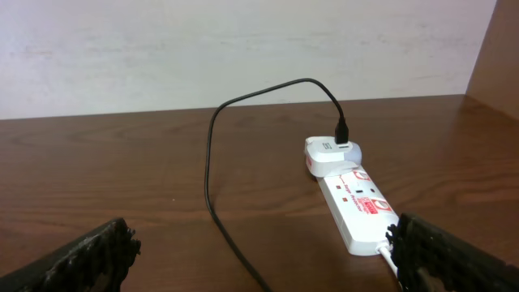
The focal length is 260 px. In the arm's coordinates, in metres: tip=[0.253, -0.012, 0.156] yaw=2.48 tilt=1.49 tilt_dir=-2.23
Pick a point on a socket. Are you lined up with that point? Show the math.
Socket: pixel (357, 203)
Where the gripper would land if lowered vertically: below the picture
Offset right in the picture ≈ 0.106 m
Offset up in the picture ≈ 0.161 m
Picture right, in the arm's axes = (cos(yaw), sin(yaw)) = (cos(2.48), sin(2.48)) = (-0.789, 0.614)
Picture up, in the arm's axes = (-sin(yaw), cos(yaw)) = (-0.614, -0.789)
Move = offset right · picture right + offset up · picture up = 0.106 · (-0.789, 0.614) + 0.161 · (-0.614, -0.789) = (-0.182, -0.062) m
New position = tip + move = (0.253, -0.012) + (-0.182, -0.062) = (0.071, -0.074) m
Distance to move = √((-0.182)² + (-0.062)²) = 0.192 m
Lined up (within 0.02 m)? 0.192 ≥ 0.02, so no
